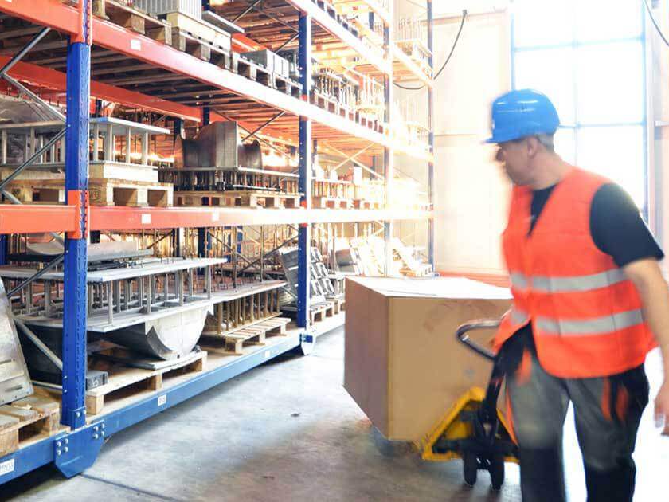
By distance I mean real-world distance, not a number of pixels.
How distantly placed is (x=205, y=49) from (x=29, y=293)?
9.22 ft

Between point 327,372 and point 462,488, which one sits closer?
point 462,488

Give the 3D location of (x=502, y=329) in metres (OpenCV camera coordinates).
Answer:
(0.78, 0.36, 2.69)

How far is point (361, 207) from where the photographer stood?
10.3m

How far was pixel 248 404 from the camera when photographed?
5.86 metres

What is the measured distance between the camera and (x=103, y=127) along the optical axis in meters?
4.95

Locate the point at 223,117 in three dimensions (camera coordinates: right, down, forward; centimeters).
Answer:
(-180, -216, 938)

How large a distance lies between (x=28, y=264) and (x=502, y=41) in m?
15.1

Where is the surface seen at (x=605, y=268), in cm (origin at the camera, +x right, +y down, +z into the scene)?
(105, 7, 225)

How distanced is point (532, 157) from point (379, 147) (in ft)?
38.0

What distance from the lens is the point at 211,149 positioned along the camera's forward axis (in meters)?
7.12

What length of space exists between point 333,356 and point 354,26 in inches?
235

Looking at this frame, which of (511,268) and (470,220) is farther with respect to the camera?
(470,220)

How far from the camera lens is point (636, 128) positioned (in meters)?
16.5

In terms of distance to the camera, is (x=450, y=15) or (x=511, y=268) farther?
(x=450, y=15)

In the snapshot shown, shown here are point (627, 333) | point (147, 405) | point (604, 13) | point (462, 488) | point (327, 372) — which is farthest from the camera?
point (604, 13)

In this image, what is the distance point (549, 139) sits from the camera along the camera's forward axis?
2461 mm

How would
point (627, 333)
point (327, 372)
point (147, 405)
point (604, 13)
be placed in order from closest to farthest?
1. point (627, 333)
2. point (147, 405)
3. point (327, 372)
4. point (604, 13)

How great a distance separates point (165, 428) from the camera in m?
5.18

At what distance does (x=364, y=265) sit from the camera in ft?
37.5

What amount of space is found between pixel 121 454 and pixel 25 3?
3320mm

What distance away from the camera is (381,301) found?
4.13m

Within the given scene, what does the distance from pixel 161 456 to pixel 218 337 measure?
7.39 ft
